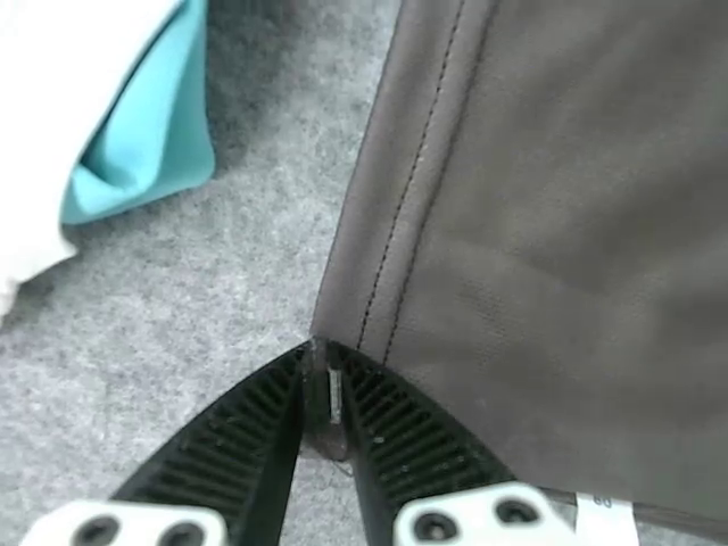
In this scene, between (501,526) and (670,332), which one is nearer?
(501,526)

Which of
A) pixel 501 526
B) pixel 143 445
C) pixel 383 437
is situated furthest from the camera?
pixel 143 445

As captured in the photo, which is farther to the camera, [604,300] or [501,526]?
[604,300]

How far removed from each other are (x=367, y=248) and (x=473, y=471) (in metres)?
0.055

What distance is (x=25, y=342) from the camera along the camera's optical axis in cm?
13.1

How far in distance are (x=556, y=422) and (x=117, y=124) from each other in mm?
121

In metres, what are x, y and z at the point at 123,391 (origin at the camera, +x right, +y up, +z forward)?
(-0.059, -0.032, 0.134)

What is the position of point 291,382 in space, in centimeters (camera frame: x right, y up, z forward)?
(-1.3, -2.4, 10.8)

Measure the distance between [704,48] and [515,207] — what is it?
0.176 ft

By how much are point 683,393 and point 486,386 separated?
5.0 centimetres

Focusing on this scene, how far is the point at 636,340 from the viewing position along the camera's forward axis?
0.128 metres

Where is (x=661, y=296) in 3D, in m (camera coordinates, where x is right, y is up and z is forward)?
(0.075, -0.007, 0.127)

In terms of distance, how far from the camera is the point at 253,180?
0.121 meters

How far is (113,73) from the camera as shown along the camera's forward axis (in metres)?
0.087

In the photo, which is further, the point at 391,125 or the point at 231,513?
the point at 391,125

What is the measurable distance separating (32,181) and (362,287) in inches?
2.73

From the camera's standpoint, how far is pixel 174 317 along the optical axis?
130 millimetres

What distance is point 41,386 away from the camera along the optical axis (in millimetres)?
134

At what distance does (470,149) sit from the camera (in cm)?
11.6

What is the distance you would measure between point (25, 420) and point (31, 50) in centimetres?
9.8

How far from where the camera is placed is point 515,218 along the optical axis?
12.0 cm

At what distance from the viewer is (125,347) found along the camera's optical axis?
5.18 inches

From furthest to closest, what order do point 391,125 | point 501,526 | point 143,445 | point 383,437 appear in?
point 143,445 → point 391,125 → point 383,437 → point 501,526
